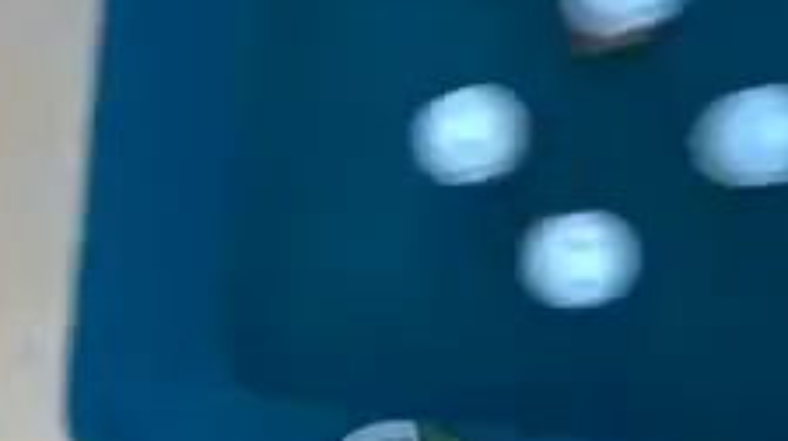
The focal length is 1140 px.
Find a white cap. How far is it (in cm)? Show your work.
Position in the image: (761, 141)
Endpoints: (765, 85), (765, 183)
Apparent size = 183 − 85 = 98 px
Physical size ≈ 1.8 cm
Depth = focal length × physical size / apparent size = 1140 × 1.8 / 98 = 20.9 cm
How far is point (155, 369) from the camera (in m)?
0.239
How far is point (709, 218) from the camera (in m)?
0.249
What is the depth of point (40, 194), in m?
0.279
